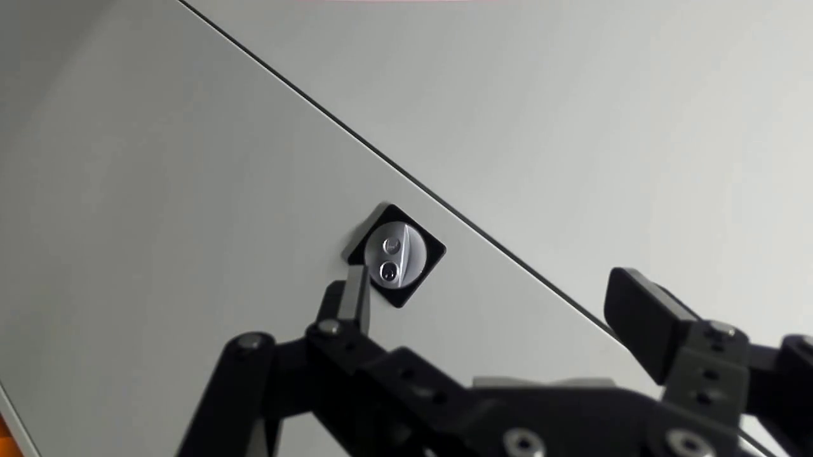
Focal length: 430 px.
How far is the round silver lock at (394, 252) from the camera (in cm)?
50.8
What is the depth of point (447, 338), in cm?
48.1
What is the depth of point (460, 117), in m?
0.52
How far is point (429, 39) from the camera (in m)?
0.56
